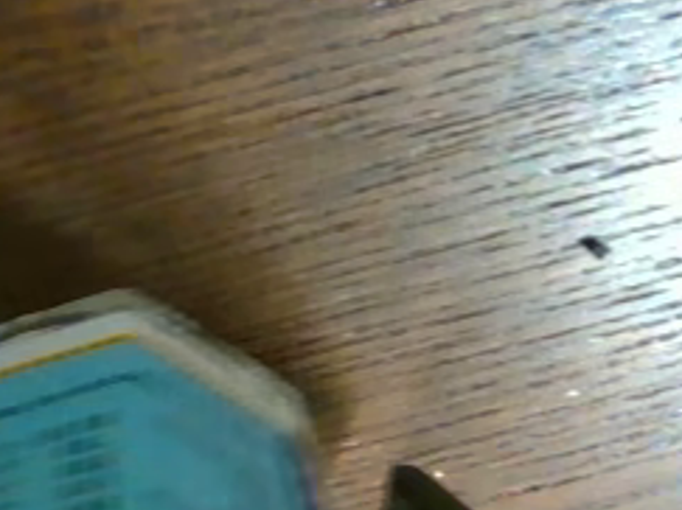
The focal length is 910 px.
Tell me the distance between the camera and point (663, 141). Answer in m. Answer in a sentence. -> From where the picture was taken, point (663, 141) is about 0.091 meters away.
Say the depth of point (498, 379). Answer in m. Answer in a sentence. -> Seen from the camera, point (498, 379) lies at a depth of 0.105 meters.
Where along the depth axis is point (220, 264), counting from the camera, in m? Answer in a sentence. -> Looking through the camera, point (220, 264) is about 0.086 meters away.
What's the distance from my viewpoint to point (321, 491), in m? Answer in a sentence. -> As far as I can tell, point (321, 491) is 0.104 meters from the camera.
